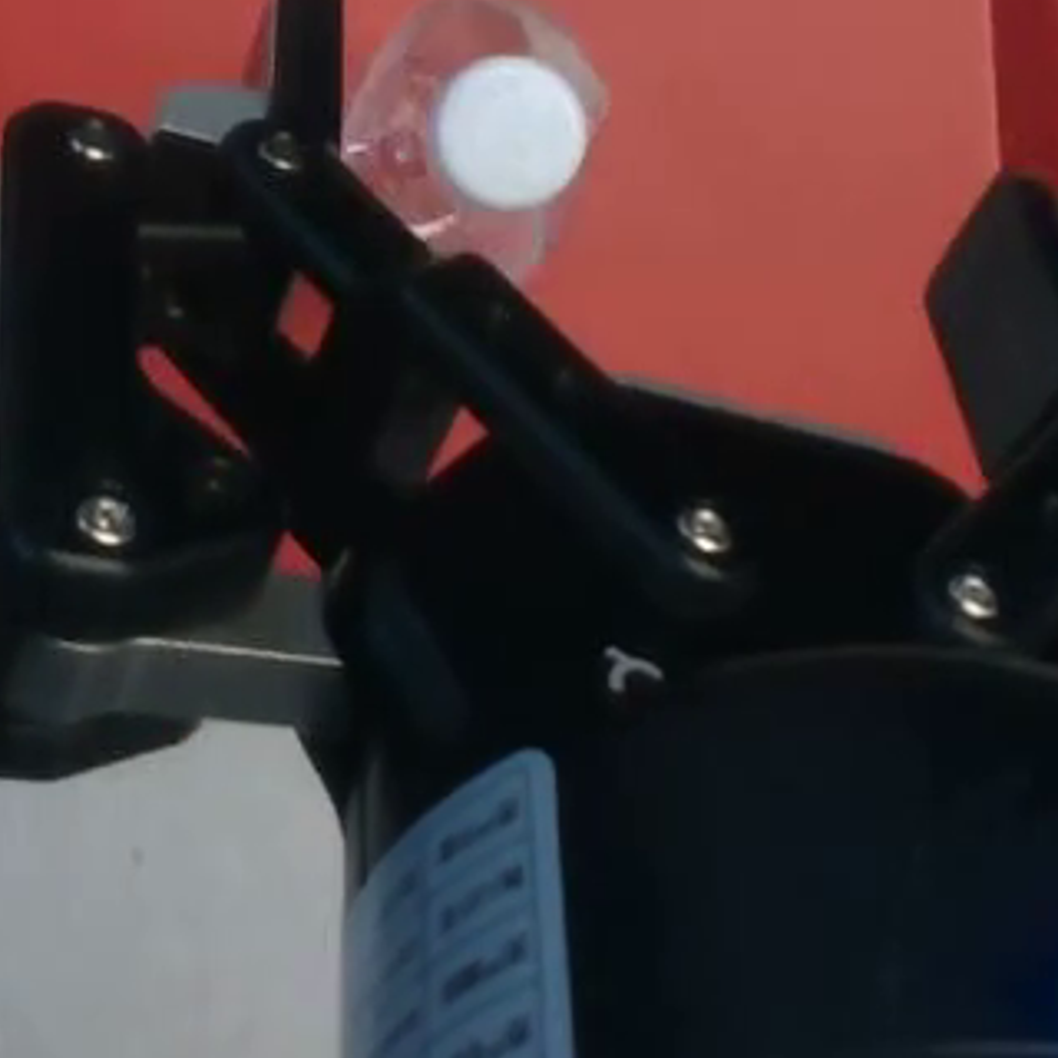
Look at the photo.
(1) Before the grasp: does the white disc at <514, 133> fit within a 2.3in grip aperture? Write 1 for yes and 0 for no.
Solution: 1
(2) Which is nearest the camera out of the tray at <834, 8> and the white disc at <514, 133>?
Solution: the white disc
